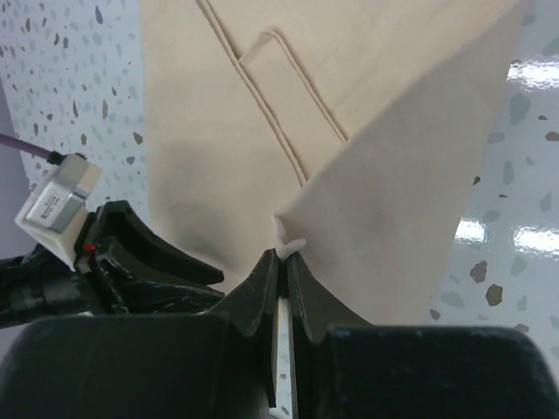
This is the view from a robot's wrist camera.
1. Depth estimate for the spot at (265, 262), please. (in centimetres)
12.5
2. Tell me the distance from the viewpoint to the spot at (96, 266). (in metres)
0.252
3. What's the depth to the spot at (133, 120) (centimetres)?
45.5
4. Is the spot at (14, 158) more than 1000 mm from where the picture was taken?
Nope
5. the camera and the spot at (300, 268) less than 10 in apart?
Yep
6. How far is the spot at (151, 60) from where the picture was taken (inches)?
15.7
